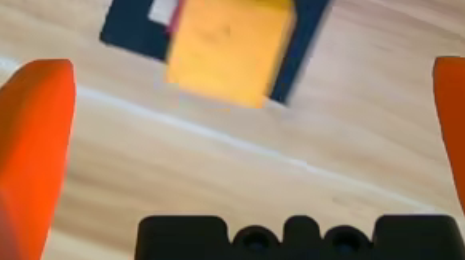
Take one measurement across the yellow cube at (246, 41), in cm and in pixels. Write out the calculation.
Physical size ≈ 4.0 cm
Opposite edges: (180, 22), (284, 53)
Size in the image = √((284 − 180)² + (53 − 22)²) = 109 px
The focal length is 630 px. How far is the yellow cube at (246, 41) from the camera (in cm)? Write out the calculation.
Depth = focal length × physical size ÷ size in the image = 630 × 4.0 ÷ 109 = 23.1 cm
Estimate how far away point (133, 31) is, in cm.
31.6
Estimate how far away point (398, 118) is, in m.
0.323
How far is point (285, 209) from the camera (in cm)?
34.4
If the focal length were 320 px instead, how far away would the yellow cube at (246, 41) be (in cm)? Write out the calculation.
Depth = focal length × physical size ÷ size in the image = 320 × 4.0 ÷ 109 = 11.7 cm
